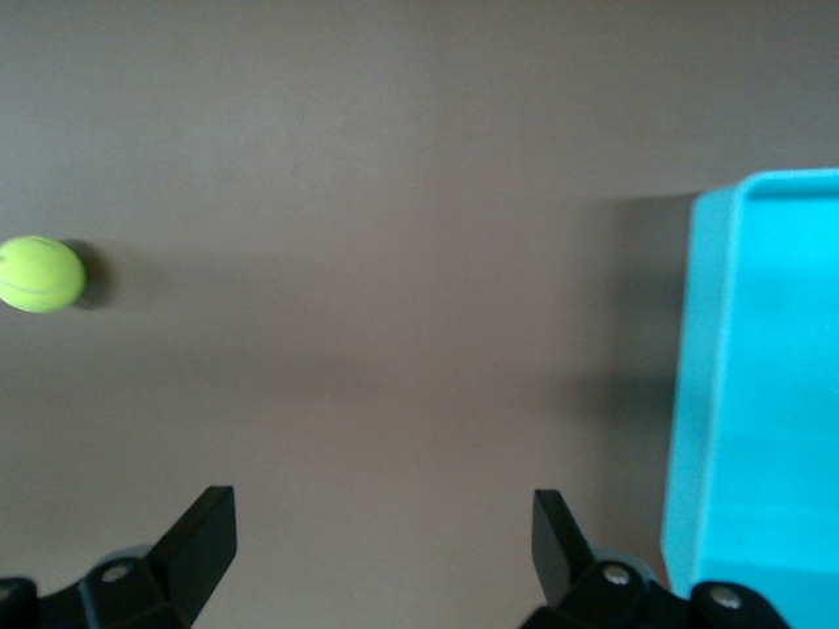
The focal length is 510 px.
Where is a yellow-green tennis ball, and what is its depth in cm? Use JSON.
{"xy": [42, 274], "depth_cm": 42.3}
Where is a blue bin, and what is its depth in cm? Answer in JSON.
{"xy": [753, 478], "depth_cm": 42.0}
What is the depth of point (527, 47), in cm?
37.4
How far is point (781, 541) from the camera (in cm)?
42.5
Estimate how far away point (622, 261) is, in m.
0.397
